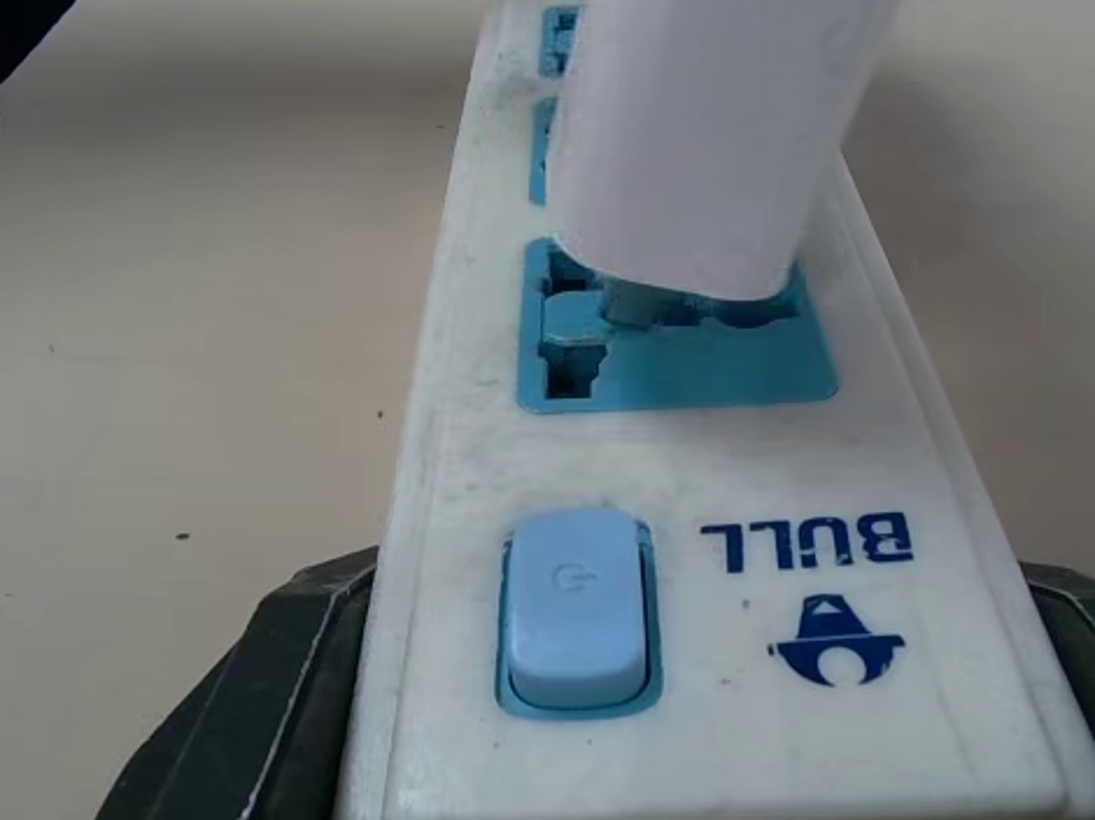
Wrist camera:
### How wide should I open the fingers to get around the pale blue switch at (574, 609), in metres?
About 0.010 m.

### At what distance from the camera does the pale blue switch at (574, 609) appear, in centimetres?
About 6.9 cm.

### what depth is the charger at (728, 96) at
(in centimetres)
About 6.9 cm.

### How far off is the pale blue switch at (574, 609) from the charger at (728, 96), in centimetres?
About 4.0 cm.

